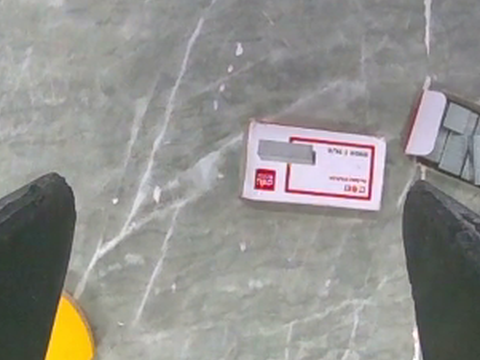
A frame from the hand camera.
What's the actual width across the red-and-white box in inches?
=> 1.4 inches
What distance is the red-and-white box from the camera at in inches?
=> 13.1 inches
What length does the red-and-white box have in inches?
=> 2.7 inches
